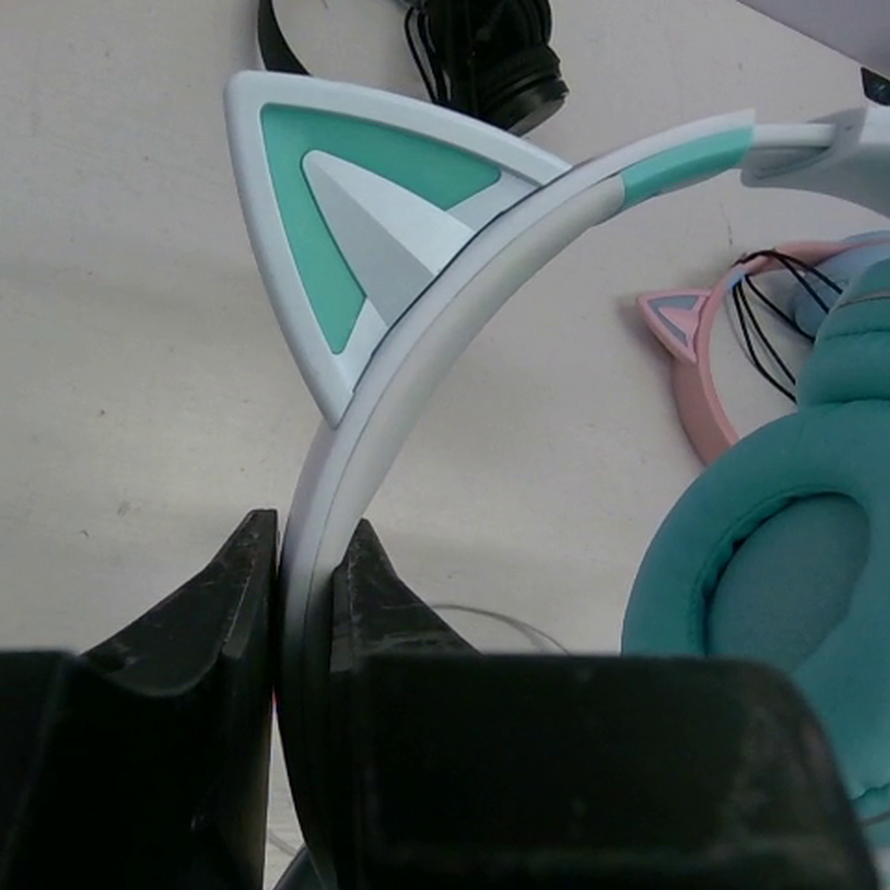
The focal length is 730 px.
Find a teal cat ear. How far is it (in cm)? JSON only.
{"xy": [368, 186], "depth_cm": 10.7}
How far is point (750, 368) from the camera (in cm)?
48.2
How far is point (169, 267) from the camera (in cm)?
36.0
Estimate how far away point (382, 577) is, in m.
0.107
